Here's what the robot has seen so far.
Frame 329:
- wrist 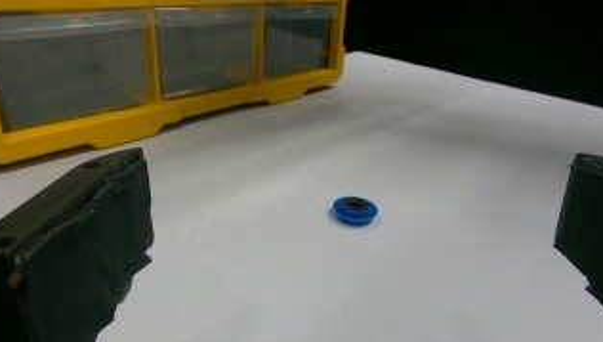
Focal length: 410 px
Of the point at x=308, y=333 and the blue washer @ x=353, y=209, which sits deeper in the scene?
Probably the blue washer @ x=353, y=209.
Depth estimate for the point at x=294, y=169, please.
Close to 327 millimeters.
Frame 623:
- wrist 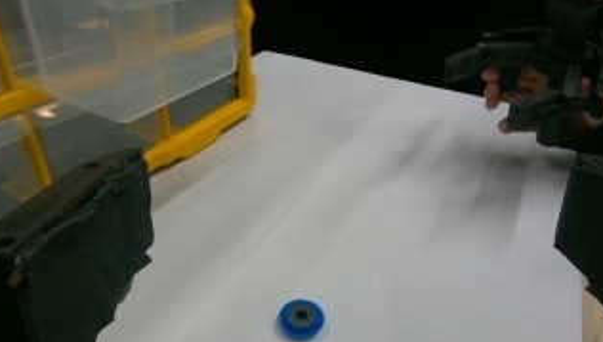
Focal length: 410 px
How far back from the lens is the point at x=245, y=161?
I'd estimate 430 millimeters.
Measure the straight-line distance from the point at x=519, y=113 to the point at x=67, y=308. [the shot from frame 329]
Just about 543 millimeters.
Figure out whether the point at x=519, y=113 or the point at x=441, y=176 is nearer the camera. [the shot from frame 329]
Pretty sure it's the point at x=441, y=176.
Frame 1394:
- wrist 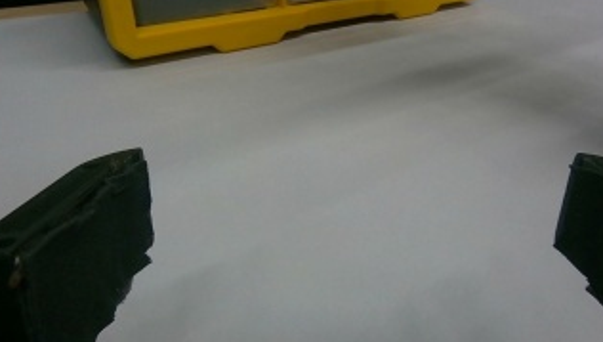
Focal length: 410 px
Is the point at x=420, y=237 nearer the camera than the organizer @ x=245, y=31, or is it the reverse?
The point at x=420, y=237 sits closer.
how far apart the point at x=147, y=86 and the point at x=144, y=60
Around 39 millimeters.
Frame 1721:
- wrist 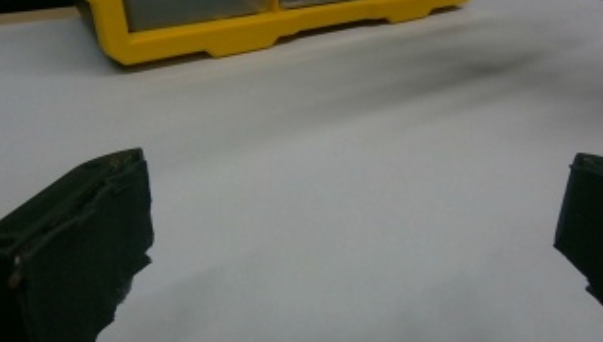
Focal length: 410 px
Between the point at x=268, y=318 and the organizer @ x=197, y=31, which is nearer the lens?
The point at x=268, y=318 sits closer.
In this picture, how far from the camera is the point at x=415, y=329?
Around 153 millimeters.
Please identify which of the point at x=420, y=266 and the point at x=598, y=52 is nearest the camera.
the point at x=420, y=266
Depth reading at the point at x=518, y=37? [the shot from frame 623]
The point at x=518, y=37 sits about 382 millimeters away.
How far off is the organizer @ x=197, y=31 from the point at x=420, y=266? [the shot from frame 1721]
Roughly 228 millimeters.
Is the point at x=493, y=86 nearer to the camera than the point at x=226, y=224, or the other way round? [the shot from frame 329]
The closer one is the point at x=226, y=224.
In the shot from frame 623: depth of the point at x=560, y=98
311 millimeters from the camera.
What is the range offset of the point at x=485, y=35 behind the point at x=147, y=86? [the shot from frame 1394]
115 millimeters.
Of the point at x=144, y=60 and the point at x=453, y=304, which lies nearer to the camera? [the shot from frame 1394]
That's the point at x=453, y=304.
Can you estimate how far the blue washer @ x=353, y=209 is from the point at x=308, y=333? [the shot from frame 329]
Just about 98 millimeters.
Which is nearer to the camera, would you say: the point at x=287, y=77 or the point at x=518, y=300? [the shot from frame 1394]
The point at x=518, y=300 is the nearer one.
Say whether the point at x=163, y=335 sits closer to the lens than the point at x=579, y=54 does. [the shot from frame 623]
Yes
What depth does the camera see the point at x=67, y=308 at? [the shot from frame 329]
About 66 millimeters from the camera.
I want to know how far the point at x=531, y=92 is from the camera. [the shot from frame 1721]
The camera is 308 millimeters from the point at x=531, y=92.
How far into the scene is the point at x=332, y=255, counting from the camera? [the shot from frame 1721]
Its depth is about 178 millimeters.
